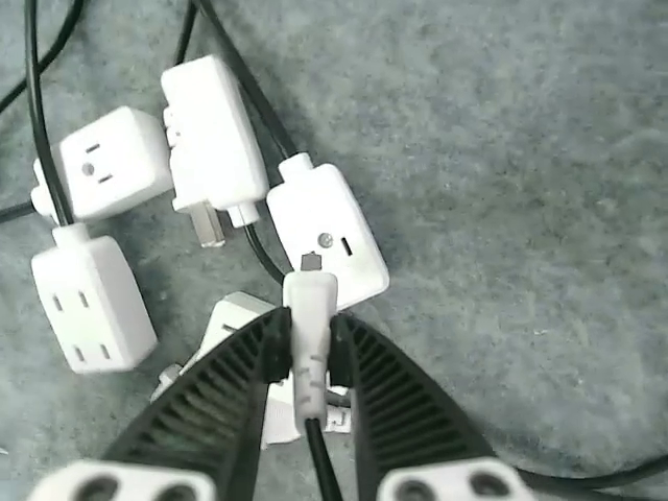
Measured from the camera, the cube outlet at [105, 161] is 18.3 centimetres away.
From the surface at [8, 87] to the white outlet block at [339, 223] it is 15.8 centimetres.
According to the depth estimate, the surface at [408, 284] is 18.4 centimetres from the camera.
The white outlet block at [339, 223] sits 17.1 centimetres from the camera.
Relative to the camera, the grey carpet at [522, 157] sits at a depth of 17.3 centimetres.
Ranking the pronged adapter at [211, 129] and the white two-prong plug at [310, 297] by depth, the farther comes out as the pronged adapter.
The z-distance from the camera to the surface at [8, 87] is 20.2 centimetres.
